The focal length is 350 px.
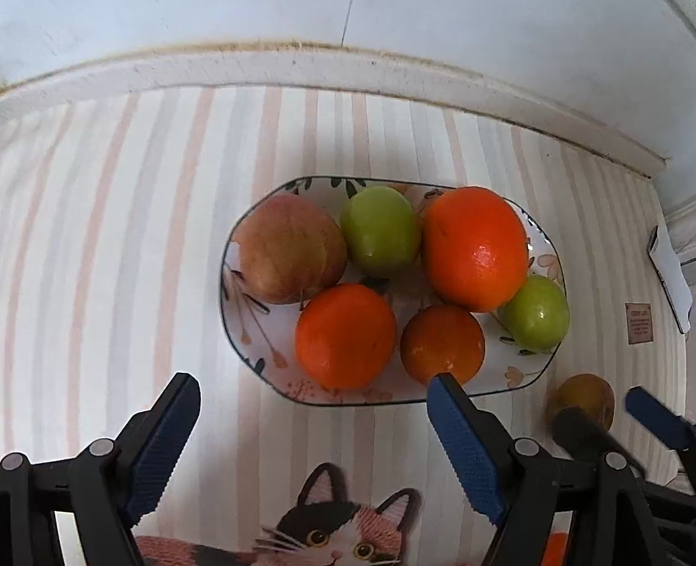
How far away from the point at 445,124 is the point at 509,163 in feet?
0.26

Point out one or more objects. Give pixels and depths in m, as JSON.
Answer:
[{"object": "reddish apple", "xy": [289, 249], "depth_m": 0.181}, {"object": "white wall ledge", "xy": [309, 63], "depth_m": 0.264}, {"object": "floral oval plate", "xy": [248, 350], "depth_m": 0.203}, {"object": "striped cat-print mat", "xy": [83, 260], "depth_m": 0.216}]

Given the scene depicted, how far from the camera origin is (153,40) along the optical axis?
21.5cm

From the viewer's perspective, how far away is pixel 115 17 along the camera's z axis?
0.575ft

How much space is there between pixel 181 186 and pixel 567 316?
0.32m

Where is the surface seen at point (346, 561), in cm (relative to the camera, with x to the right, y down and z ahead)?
(0.6, 21.3, 20.1)

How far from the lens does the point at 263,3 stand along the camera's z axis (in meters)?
0.20

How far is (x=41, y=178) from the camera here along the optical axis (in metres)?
0.22

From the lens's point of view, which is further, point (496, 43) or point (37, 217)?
point (496, 43)

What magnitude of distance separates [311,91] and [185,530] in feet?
1.28

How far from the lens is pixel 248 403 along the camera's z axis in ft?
0.72

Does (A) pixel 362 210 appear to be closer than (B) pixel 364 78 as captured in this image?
Yes

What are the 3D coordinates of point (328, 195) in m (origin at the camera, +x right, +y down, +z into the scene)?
(-0.013, -0.063, 0.243)

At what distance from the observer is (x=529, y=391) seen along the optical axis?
26.2 cm

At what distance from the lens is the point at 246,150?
264mm

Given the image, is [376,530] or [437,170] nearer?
[376,530]

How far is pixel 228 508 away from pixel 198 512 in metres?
0.02

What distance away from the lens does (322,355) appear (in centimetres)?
18.3
